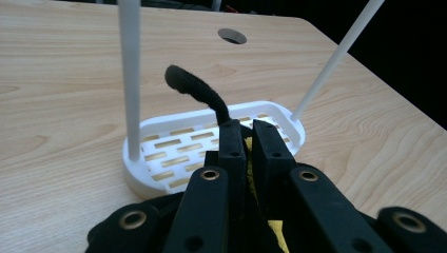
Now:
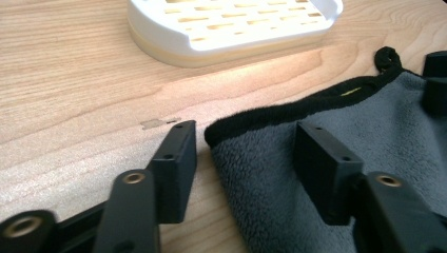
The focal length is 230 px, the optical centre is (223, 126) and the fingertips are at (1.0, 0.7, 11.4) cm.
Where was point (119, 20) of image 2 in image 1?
[117, 161]
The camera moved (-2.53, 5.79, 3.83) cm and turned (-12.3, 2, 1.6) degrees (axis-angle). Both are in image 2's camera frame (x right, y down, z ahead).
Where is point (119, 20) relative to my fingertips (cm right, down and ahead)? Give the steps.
In image 1: (117, 161)
Lens distortion: small
With the camera's turn undone = (117, 161) rotated by (12.3, -2, -1.6) degrees = (109, 115)
Parallax in y = 115 - 20 = 95 px
Pixels from centre = 115 - 126 = -11 px
Depth = (focal length × move down - pixels from centre × move ahead) / parallax = (230 × 5.79 - (-11) × 3.83) / 95 = (1331.7 - (-42.13)) / 95 = 1373.83 / 95 = 14.5 cm
Right of the camera = (x - centre x) × depth / focal length = (119 - 223) × 14.5 / 230 = -6.6 cm
Down from the camera = (y - centre y) × depth / focal length = (20 - 126) × 14.5 / 230 = -6.7 cm
Offset = (right, down, depth) - fingertips = (-6.6, -6.7, 14.5) - (1.0, 0.7, 11.4) = (-7.6, -7.4, 3.1) cm
Would the fingertips close on that exact spot? no
